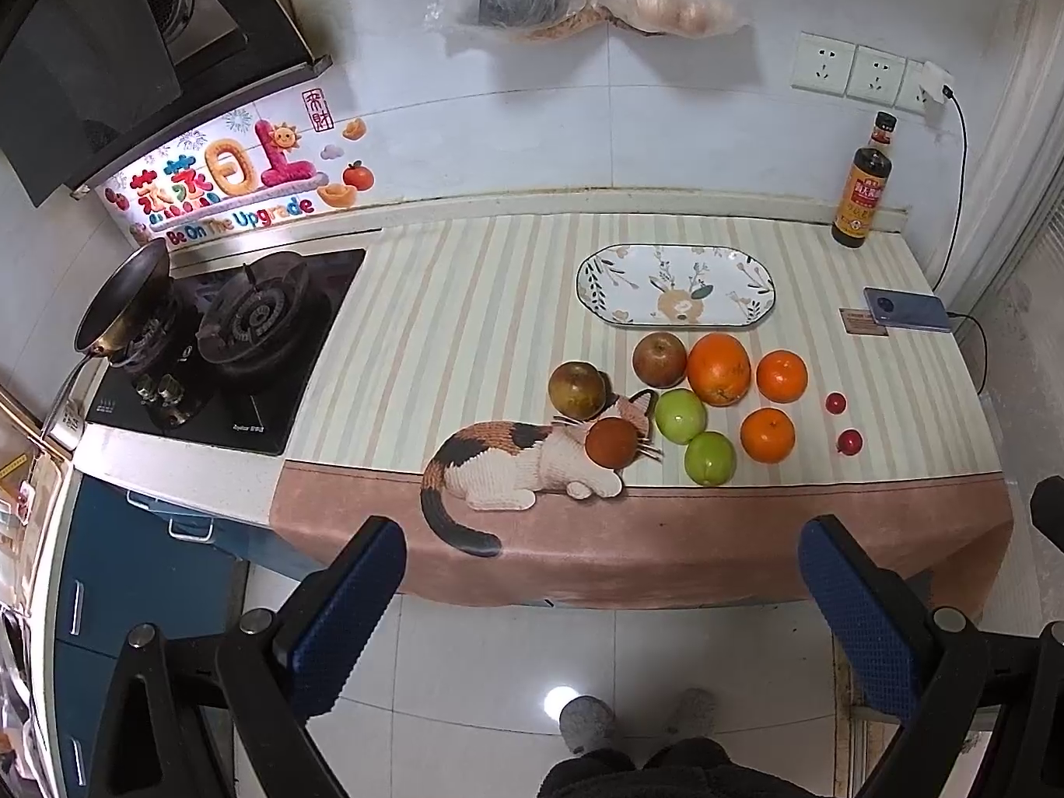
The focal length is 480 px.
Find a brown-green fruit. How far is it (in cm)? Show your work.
Position in the image: (576, 389)
Endpoints: (556, 409), (603, 372)
Size in the image = √((603 - 556)² + (409 - 372)²) = 60 px
Physical size ≈ 6.8 cm
Distance = focal length × physical size / size in the image = 480 × 6.8 / 60 = 54.4 cm
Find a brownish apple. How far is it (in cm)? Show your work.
Position in the image: (660, 360)
Endpoints: (659, 331), (659, 388)
Size in the image = 388 - 331 = 57 px
Physical size ≈ 6.7 cm
Distance = focal length × physical size / size in the image = 480 × 6.7 / 57 = 56.4 cm
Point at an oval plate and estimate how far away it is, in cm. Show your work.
Position in the image: (676, 284)
Endpoints: (575, 285), (774, 288)
Size in the image = √((774 - 575)² + (288 - 285)²) = 199 px
Physical size ≈ 28.4 cm
Distance = focal length × physical size / size in the image = 480 × 28.4 / 199 = 68.5 cm
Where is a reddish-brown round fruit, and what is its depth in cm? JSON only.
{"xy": [611, 443], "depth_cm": 50.5}
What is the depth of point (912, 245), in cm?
77.9
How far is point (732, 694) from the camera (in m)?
1.00
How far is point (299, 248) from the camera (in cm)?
79.0
